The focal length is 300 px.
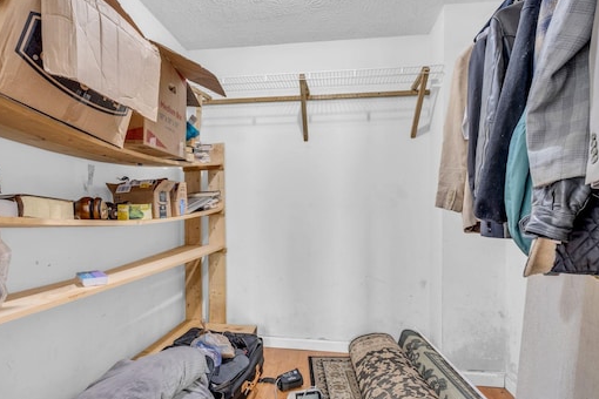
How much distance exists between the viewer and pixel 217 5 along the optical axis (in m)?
1.82

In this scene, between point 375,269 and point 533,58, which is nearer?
point 533,58

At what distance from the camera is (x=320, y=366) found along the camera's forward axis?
197 centimetres

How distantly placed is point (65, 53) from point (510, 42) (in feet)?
3.84

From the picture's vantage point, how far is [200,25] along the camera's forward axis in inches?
79.1

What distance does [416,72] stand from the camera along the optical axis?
6.92 ft

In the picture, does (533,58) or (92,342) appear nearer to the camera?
(533,58)

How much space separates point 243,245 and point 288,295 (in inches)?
19.7

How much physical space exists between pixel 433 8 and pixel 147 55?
1731mm

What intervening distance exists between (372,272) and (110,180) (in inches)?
69.1

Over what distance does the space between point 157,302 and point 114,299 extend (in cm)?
40

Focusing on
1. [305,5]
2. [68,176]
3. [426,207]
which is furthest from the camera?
[426,207]

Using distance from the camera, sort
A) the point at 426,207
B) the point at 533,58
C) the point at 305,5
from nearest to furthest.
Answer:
the point at 533,58 < the point at 305,5 < the point at 426,207

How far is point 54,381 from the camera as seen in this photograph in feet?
3.78

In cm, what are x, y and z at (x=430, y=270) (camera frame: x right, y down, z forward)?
(90, 50, 214)

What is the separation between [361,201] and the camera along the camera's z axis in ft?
7.24

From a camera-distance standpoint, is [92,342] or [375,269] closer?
[92,342]

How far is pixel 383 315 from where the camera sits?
2199 millimetres

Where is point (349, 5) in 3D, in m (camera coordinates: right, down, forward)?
(0.29, -1.14, 1.84)

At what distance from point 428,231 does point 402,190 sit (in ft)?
1.10

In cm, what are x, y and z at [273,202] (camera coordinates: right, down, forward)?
(-20, 3, 227)

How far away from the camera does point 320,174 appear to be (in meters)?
2.24

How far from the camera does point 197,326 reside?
6.84 feet
